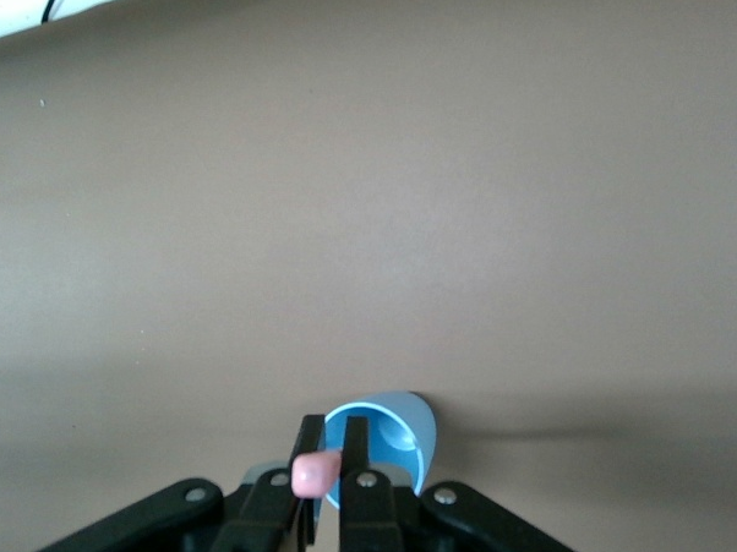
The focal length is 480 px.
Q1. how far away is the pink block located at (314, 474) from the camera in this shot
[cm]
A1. 11.9 centimetres

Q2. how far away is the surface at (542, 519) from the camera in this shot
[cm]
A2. 37.3 centimetres

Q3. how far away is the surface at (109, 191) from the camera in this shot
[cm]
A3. 52.8 centimetres

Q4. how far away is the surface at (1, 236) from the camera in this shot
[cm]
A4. 58.3 centimetres

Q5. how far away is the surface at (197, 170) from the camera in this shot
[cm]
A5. 49.0 centimetres

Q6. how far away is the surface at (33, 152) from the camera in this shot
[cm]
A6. 57.0 centimetres

